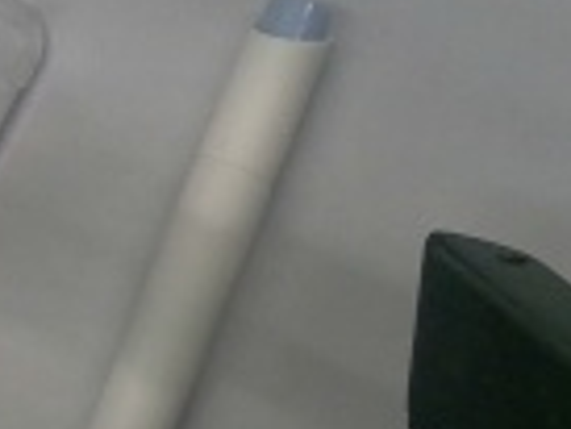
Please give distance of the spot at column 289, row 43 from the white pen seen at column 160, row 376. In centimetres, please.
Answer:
Around 5.3 centimetres.
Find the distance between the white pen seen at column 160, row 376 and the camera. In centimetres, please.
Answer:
Its depth is about 13.6 centimetres.
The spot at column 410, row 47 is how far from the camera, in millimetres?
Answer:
Close to 151 millimetres.
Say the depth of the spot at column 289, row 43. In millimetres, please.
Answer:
138 millimetres from the camera.
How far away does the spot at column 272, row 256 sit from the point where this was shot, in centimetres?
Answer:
Somewhere near 14.7 centimetres.
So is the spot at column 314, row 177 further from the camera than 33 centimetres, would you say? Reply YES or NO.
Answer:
NO
